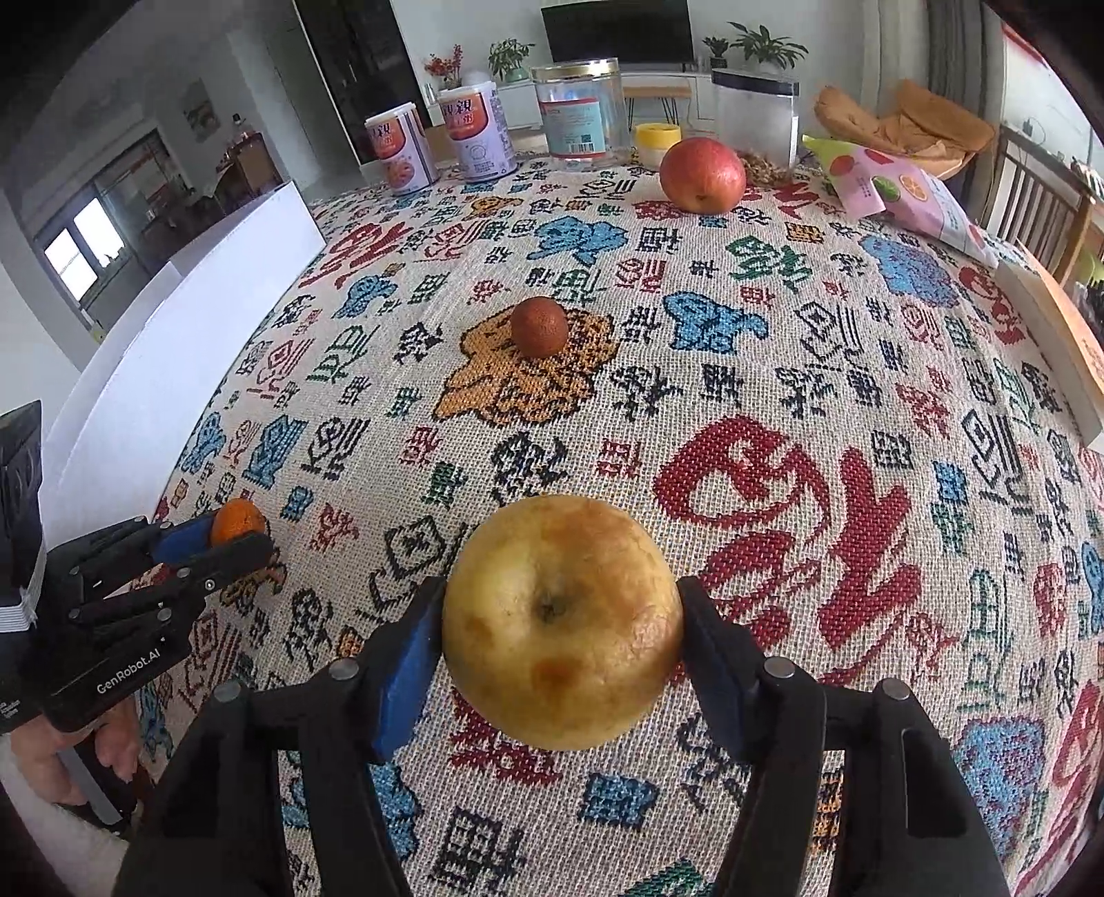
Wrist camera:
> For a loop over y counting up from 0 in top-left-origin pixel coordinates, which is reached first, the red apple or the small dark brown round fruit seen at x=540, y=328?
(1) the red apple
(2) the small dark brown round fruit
(1) the red apple
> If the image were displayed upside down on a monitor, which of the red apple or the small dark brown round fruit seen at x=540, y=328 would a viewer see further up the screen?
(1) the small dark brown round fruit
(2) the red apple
(1) the small dark brown round fruit
